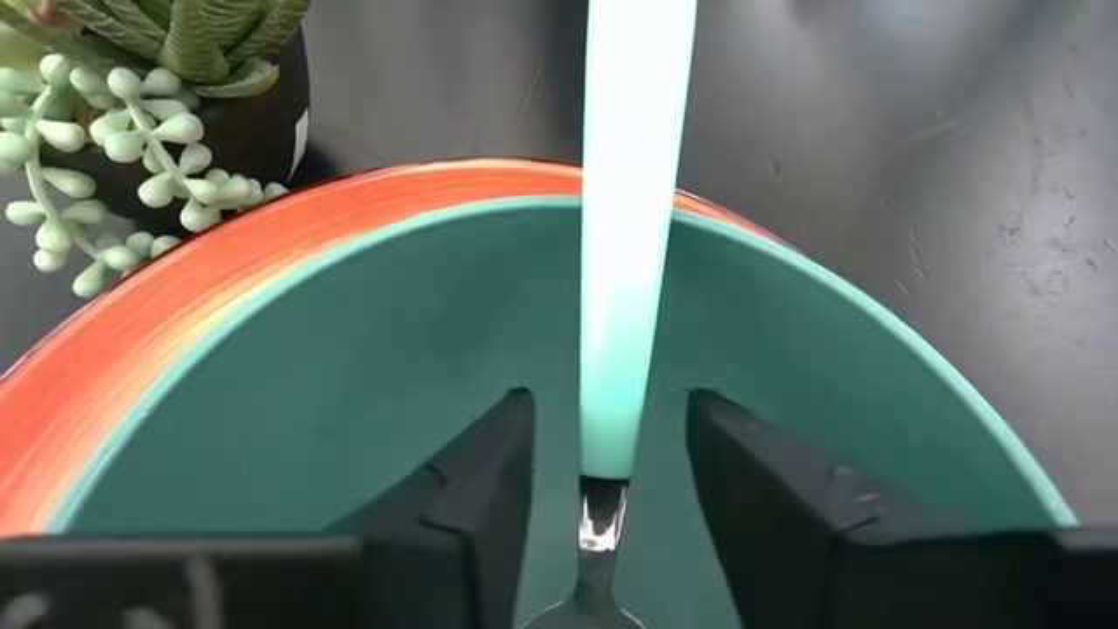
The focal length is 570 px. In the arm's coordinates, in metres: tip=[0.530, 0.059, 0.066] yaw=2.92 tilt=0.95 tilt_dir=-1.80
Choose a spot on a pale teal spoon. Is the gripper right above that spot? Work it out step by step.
Pale teal spoon: pixel (633, 208)
Where the gripper would land: (615, 418)
Offset right in the picture ≈ 0.000 m
Offset up in the picture ≈ 0.016 m
Picture right, in the arm's axes = (cos(yaw), sin(yaw)) = (cos(2.92), sin(2.92)) = (-0.976, 0.220)
Picture up, in the arm's axes = (-sin(yaw), cos(yaw)) = (-0.220, -0.976)
Move = offset right * picture right + offset up * picture up = 0.000 * (-0.976, 0.220) + 0.016 * (-0.220, -0.976) = (-0.004, -0.016) m
Target = tip + move = (0.530, 0.059) + (-0.004, -0.016) = (0.526, 0.043) m
Distance to move = sqrt((-0.004)^2 + (-0.016)^2) = 0.016 m
Lined up (within 0.02 m)? 0.016 < 0.02, so yes
